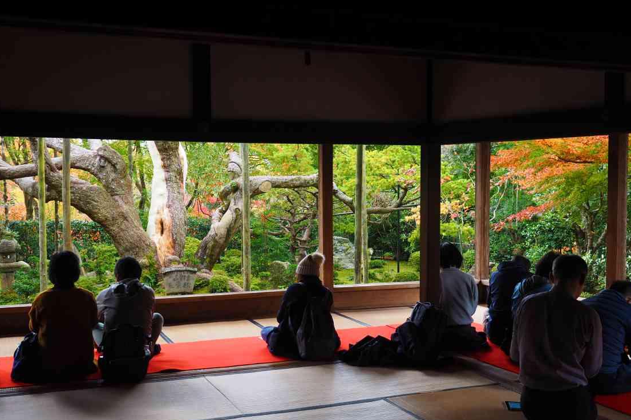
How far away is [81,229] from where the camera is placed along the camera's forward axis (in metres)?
10.9

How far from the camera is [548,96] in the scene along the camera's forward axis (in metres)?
6.02

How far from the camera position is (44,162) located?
9301mm

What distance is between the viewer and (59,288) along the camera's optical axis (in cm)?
476

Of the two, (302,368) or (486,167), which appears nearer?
(302,368)

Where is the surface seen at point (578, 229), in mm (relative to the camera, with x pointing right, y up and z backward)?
(3909, -288, -9693)

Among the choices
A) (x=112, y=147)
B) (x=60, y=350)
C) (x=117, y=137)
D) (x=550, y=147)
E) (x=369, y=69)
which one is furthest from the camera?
(x=112, y=147)

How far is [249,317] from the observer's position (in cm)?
741

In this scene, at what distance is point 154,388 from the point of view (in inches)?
182

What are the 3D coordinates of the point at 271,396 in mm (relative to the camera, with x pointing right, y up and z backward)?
(-309, -1304, -4465)

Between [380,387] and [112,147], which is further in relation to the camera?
[112,147]

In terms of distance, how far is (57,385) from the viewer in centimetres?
466

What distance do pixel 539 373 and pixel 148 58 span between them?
172 inches

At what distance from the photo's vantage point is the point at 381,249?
12194mm

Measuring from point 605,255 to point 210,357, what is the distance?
667cm

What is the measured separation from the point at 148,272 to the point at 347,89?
223 inches

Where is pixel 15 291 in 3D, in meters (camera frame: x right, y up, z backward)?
(-4.89, -1.33, -10.27)

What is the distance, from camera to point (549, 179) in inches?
334

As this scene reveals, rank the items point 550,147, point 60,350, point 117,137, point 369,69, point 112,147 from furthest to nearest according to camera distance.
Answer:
point 112,147 > point 550,147 > point 369,69 > point 117,137 > point 60,350

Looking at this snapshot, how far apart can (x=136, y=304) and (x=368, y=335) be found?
6.71ft

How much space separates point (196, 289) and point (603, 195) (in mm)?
6611

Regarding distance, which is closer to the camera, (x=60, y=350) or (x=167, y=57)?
(x=60, y=350)

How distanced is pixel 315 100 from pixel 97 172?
535 centimetres
